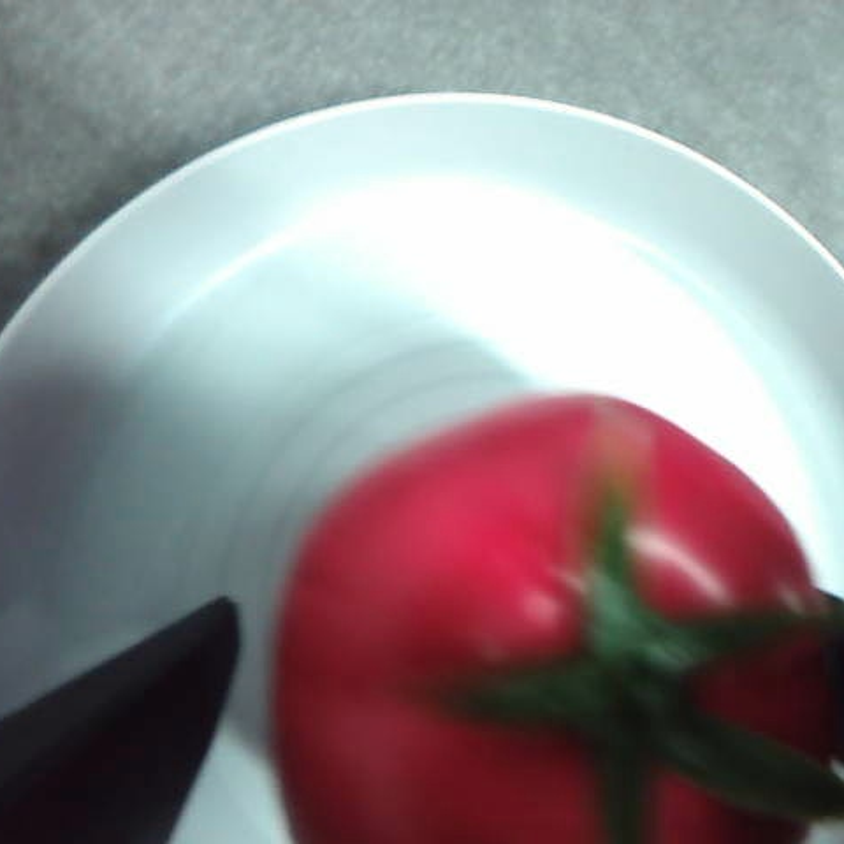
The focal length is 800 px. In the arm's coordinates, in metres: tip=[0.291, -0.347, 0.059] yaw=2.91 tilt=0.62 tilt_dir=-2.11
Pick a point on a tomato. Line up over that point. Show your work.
Tomato: pixel (545, 633)
Going straight down, the gripper lands at: (529, 614)
Offset right in the picture ≈ -0.006 m, ignoring height (the point only appears right of the landing spot because of the viewpoint)
Offset up in the picture ≈ -0.002 m
Picture right, in the arm's axes = (cos(yaw), sin(yaw)) = (cos(2.91), sin(2.91)) = (-0.973, 0.230)
Picture up, in the arm's axes = (-sin(yaw), cos(yaw)) = (-0.230, -0.973)
Move = offset right × picture right + offset up × picture up = -0.006 × (-0.973, 0.230) + (-0.002) × (-0.230, -0.973) = (0.006, 0.001) m
Target = tip + move = (0.291, -0.347) + (0.006, 0.001) = (0.297, -0.346) m
Length of the move = √(0.006² + 0.001²) = 0.006 m
Lined up to begin with (within 0.02 m)? 0.006 < 0.02, so yes
